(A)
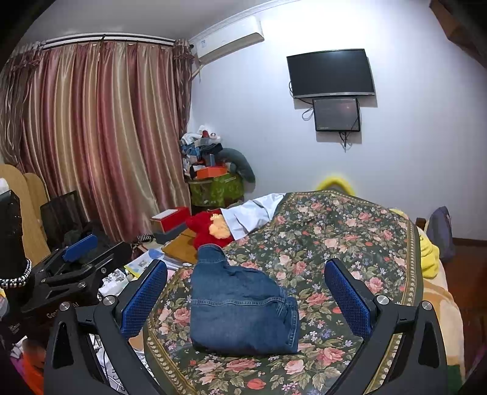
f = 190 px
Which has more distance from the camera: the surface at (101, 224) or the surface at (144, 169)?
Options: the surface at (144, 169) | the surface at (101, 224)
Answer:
the surface at (144, 169)
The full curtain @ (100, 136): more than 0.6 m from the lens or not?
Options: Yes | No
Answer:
Yes
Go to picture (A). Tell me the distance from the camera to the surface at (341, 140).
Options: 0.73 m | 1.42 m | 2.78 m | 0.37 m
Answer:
1.42 m
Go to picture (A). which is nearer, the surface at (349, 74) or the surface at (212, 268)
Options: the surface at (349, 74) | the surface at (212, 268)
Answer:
the surface at (212, 268)
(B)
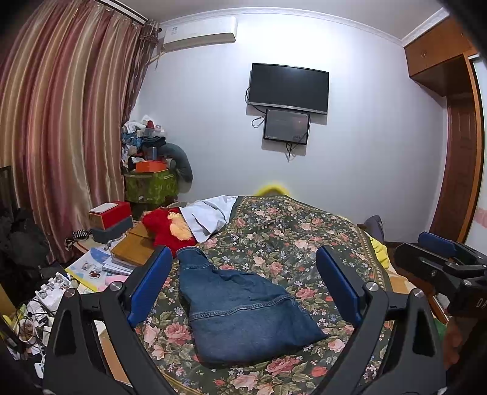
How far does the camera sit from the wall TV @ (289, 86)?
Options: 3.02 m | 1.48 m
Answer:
1.48 m
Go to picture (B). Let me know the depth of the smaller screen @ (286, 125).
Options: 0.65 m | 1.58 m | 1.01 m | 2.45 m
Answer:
1.58 m
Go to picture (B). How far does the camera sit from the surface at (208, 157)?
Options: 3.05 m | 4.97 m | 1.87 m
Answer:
1.87 m
